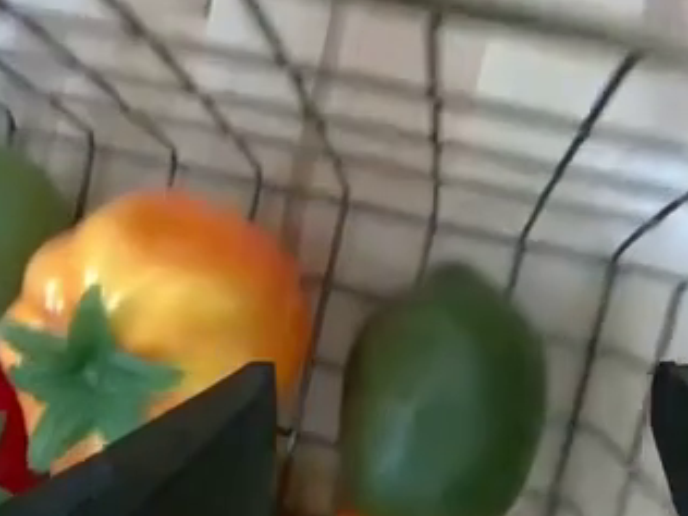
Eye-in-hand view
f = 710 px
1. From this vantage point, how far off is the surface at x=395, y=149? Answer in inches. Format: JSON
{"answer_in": 8.7}
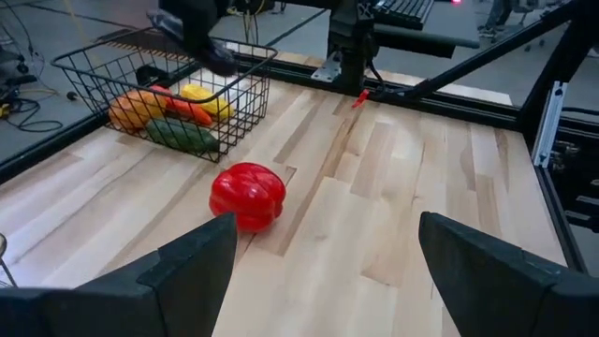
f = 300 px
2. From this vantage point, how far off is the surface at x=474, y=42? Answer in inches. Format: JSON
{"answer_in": 32.9}
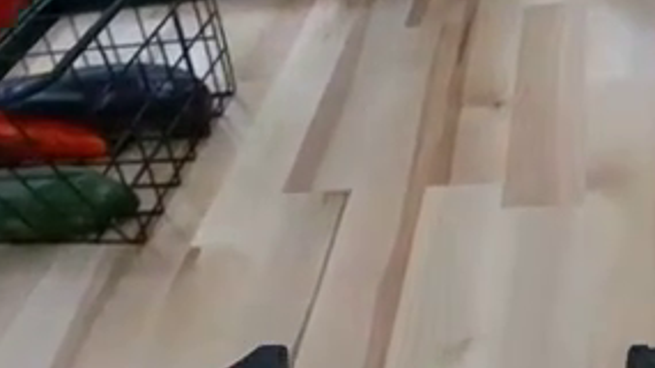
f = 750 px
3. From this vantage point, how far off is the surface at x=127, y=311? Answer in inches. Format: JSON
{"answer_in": 15.9}
